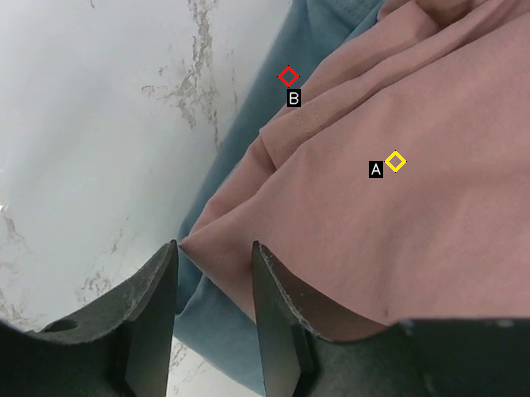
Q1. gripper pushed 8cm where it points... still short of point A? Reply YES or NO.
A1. NO.

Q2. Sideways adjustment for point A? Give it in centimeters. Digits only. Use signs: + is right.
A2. 7.8

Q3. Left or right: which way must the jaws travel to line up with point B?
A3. right

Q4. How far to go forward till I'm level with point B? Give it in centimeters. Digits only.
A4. 10.3

